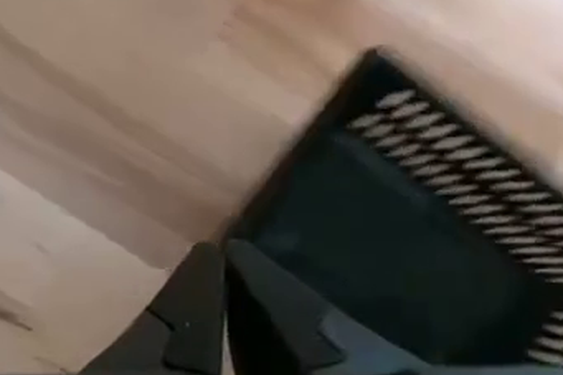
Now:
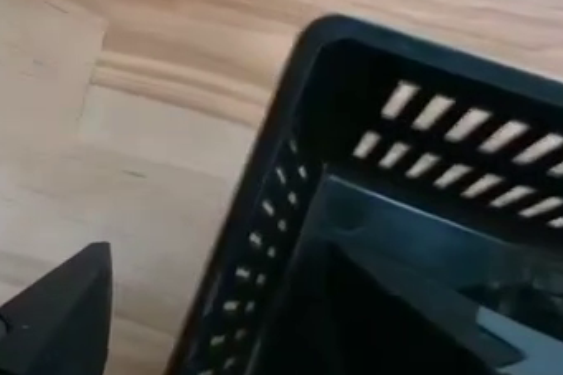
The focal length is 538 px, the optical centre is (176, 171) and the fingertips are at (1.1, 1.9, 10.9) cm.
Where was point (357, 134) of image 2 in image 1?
[357, 114]
